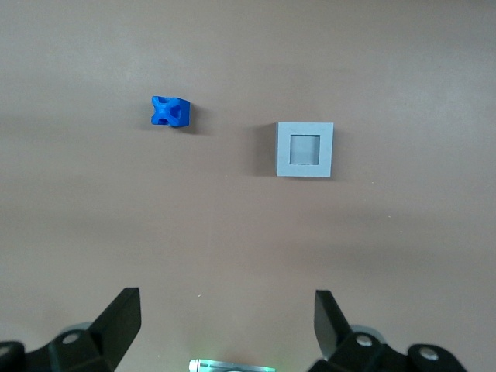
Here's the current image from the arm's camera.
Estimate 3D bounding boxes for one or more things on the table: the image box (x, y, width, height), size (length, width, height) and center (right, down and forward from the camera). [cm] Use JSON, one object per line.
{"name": "blue plastic block", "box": [151, 96, 39, 31], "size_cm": [5.1, 4.7, 8.2], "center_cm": [-13.3, -12.8, 52.4]}
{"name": "blue plastic block", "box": [275, 122, 58, 55], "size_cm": [9.8, 9.0, 8.2], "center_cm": [9.6, -6.7, 53.2]}

